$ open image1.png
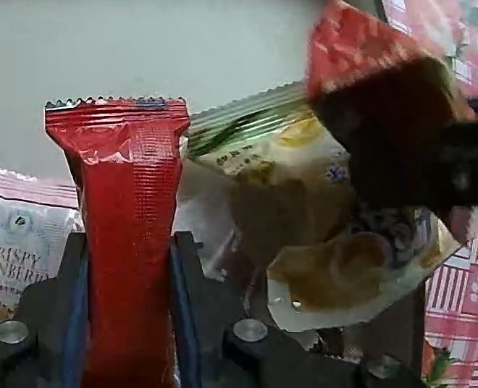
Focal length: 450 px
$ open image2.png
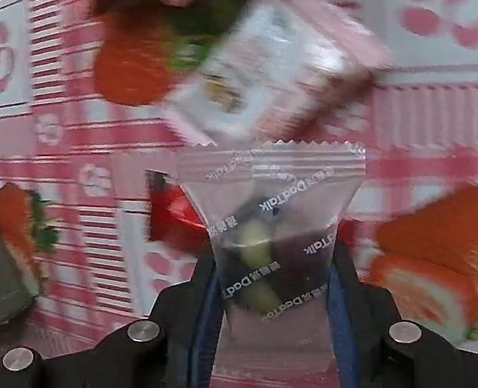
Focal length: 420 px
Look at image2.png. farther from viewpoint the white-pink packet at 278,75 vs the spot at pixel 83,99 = The spot at pixel 83,99.
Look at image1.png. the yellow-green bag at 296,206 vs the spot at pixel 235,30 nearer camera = The yellow-green bag at 296,206.
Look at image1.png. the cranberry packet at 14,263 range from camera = 142 mm.
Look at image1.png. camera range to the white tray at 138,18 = 185 mm.
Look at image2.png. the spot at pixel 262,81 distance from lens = 177 mm.
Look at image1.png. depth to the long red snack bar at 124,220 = 109 mm.
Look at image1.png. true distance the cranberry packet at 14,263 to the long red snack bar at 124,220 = 61 mm.
